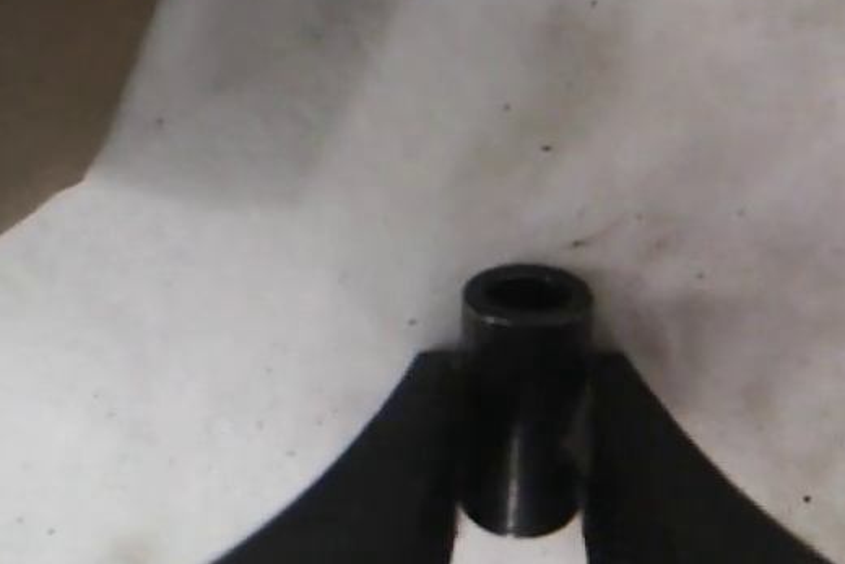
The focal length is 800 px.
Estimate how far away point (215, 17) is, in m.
0.105
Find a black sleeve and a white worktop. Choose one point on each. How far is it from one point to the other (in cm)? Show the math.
Black sleeve: pixel (527, 395), depth ~ 10.4 cm
White worktop: pixel (767, 67), depth ~ 10.3 cm
Gap in the image plane ~ 5.2 cm
Depth gap = 10.4 - 10.3 = 0.1 cm
Total distance = sqrt(gap in the image plane**2 + depth gap**2) = sqrt(5.2**2 + 0.1**2) = 5.2 cm
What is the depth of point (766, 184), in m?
0.108
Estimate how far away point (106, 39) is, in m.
0.090
